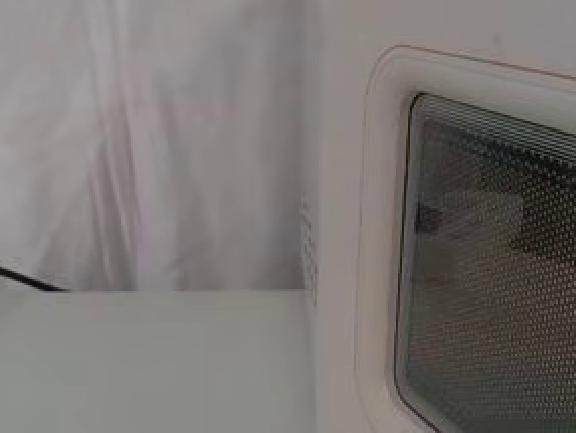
Measured from the camera, the point at (271, 185) is 68 centimeters away.
The point at (251, 314) has a depth from the camera of 59 centimeters.
Between the point at (77, 375) and the point at (257, 245), the greater distance from the camera belongs to the point at (257, 245).
The z-distance from the camera to the point at (225, 130) is 66 centimeters.
The distance from the point at (77, 375) to the point at (251, 314) is 14 centimeters.
The point at (217, 181) appears at a camera distance of 68 centimeters.
From the lens, the point at (61, 217) is about 68 centimeters away.
